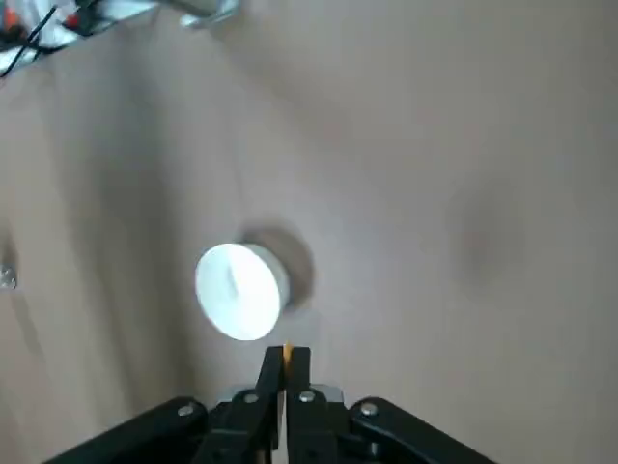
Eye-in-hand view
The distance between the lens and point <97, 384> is 70.4 centimeters.
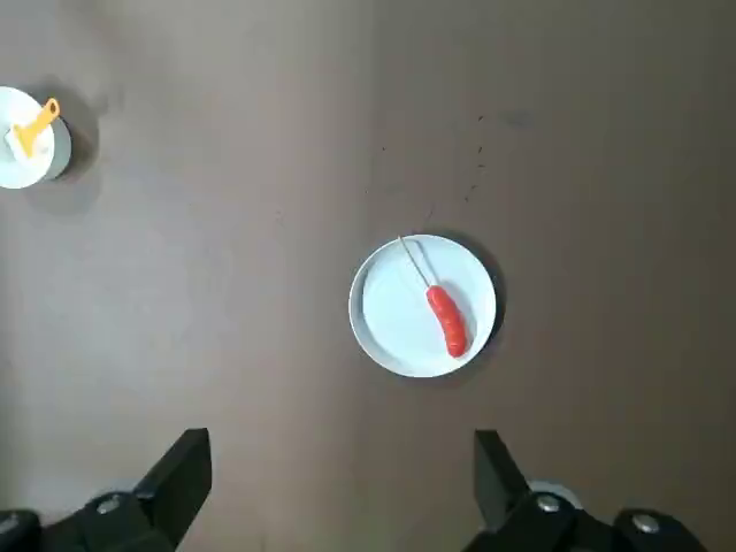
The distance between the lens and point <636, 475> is 58.7 centimeters.
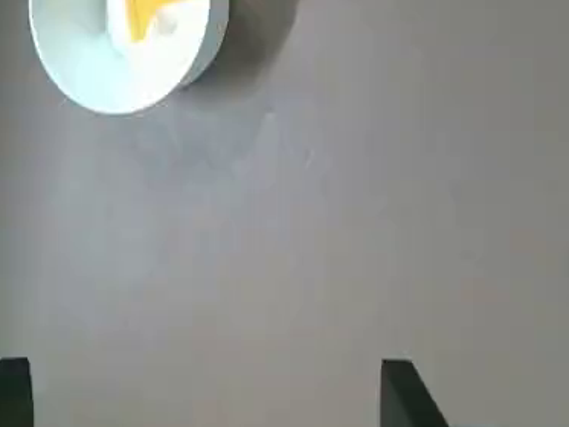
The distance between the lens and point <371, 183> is 31.0 centimeters.
